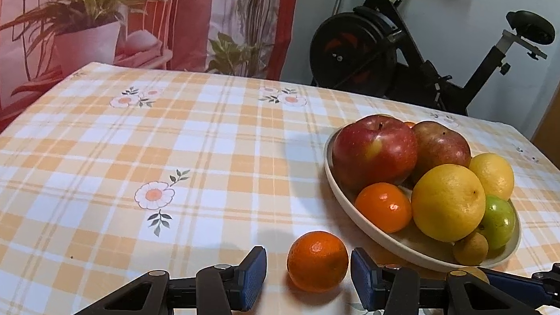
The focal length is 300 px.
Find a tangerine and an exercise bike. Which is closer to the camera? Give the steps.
Tangerine: at (318, 255), depth ~ 15.6 cm
Exercise bike: at (353, 47), depth ~ 127.1 cm
Comparison: 15.6 < 127.1
Closer to the camera: tangerine
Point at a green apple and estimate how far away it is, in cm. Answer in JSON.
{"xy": [497, 223], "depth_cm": 19.6}
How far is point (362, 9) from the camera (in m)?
1.169
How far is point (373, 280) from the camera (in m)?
0.107
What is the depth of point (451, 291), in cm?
8.2
